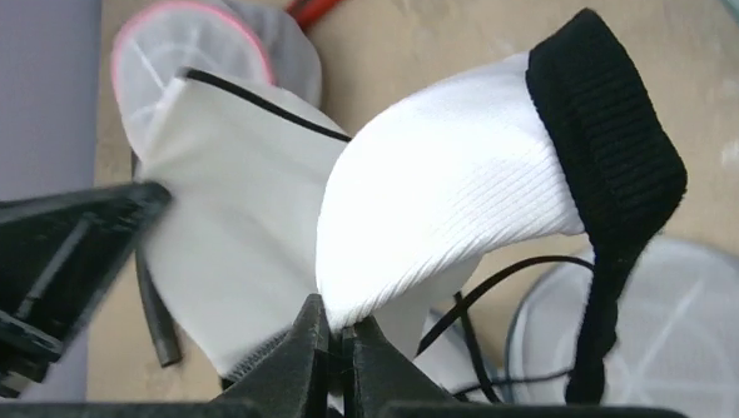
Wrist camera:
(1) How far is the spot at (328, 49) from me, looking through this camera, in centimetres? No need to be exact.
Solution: It's 50 centimetres away.
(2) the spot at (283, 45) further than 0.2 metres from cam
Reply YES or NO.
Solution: YES.
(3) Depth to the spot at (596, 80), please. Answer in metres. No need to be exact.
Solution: 0.11 metres, roughly.
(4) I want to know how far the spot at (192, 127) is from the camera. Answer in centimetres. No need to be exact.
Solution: 23 centimetres or so.
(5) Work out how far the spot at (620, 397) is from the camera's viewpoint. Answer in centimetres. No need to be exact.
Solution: It's roughly 32 centimetres from the lens.
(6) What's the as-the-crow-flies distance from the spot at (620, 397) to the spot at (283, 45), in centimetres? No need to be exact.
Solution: Roughly 36 centimetres.
